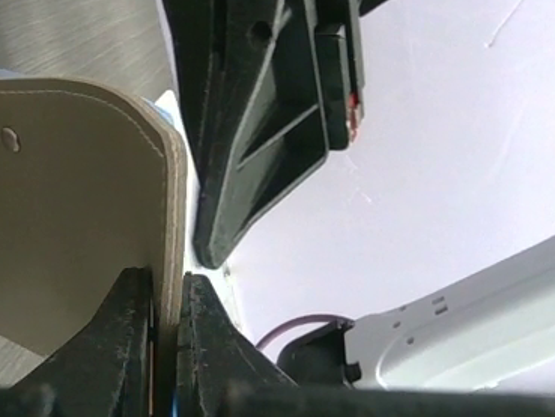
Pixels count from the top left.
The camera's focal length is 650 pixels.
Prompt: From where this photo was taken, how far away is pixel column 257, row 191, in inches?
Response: 9.6 in

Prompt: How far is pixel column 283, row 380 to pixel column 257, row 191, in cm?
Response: 16.5 cm

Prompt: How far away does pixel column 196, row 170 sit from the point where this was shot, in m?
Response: 0.221 m

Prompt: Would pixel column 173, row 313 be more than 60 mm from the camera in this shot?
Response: yes

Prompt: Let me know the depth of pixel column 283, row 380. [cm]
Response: 8.2 cm

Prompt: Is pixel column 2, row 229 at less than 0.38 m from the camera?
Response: yes

